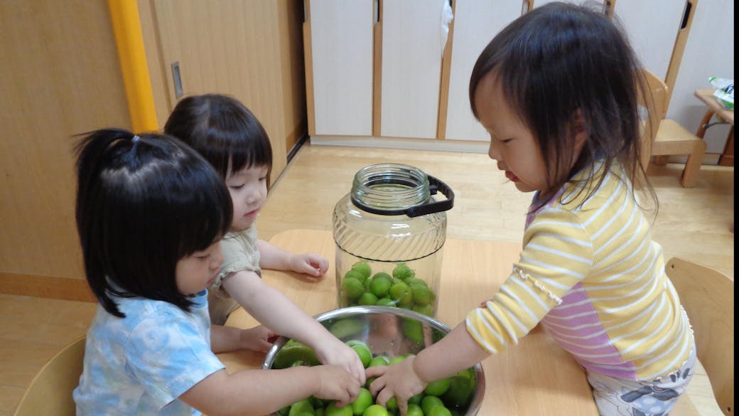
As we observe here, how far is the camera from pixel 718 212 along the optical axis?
247cm

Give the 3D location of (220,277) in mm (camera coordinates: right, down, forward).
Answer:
(-233, 109, 808)

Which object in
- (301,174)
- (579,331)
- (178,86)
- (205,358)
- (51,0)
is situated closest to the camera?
(205,358)

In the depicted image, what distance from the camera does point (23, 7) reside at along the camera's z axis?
132 centimetres

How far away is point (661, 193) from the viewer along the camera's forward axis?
2639 millimetres

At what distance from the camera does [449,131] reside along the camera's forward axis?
9.88 feet

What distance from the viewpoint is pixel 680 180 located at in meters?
2.77

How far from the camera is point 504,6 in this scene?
2.66m

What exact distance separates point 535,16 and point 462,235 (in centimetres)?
166

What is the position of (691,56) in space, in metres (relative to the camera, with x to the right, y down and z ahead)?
(1.66, -0.78, 2.67)

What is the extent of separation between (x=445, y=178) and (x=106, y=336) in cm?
229

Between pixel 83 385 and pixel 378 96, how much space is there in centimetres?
248

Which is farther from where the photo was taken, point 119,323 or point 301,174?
point 301,174

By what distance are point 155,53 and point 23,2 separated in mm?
323

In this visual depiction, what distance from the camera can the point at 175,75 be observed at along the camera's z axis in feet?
5.08

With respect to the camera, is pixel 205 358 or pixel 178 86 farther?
pixel 178 86

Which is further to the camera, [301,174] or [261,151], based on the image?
[301,174]

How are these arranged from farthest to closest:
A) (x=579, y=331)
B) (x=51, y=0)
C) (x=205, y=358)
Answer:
(x=51, y=0) > (x=579, y=331) > (x=205, y=358)

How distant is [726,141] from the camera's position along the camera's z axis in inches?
112

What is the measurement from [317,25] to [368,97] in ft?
1.57

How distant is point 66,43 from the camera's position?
1.35m

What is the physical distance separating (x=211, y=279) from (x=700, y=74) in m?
2.91

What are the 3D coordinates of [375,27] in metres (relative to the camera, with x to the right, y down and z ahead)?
(0.03, -0.97, 2.77)
